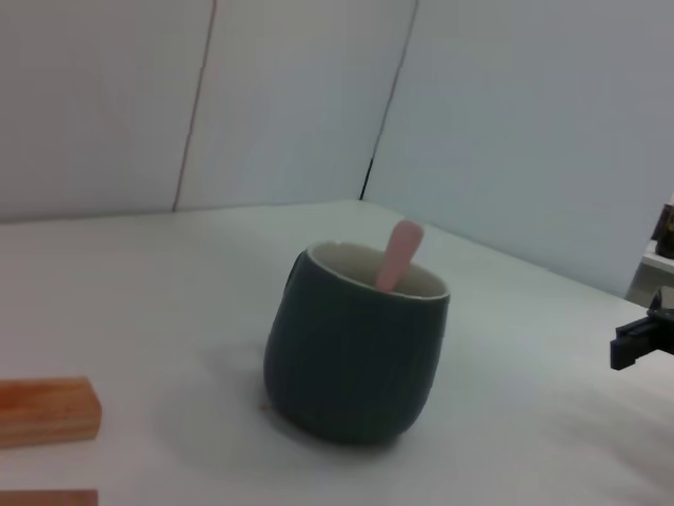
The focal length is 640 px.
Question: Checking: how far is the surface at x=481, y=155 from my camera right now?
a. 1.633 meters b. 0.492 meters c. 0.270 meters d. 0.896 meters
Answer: d

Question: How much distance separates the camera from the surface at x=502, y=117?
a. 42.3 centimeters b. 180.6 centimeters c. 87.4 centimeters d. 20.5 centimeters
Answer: c

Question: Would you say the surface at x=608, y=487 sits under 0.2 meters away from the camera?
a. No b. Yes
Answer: a

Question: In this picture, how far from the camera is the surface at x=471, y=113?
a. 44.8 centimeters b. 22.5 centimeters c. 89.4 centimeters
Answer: c

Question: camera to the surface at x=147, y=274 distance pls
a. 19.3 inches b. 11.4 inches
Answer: a

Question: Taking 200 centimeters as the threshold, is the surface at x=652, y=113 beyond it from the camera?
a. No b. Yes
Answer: a

